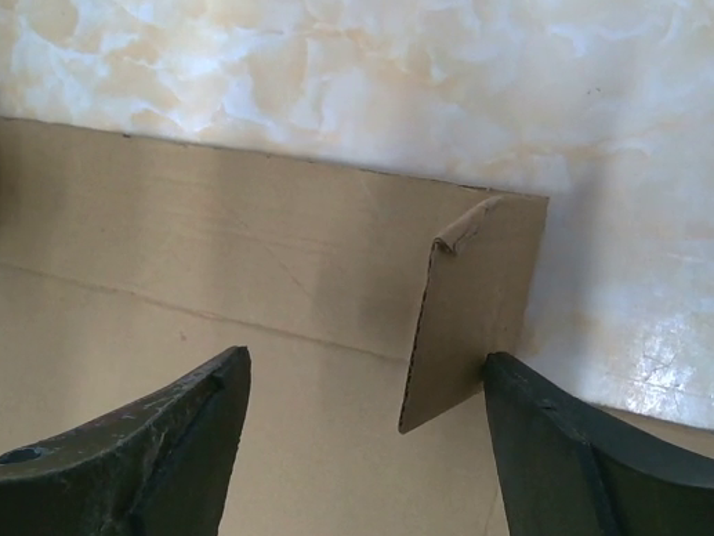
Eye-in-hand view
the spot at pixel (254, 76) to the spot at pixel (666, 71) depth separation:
0.038 m
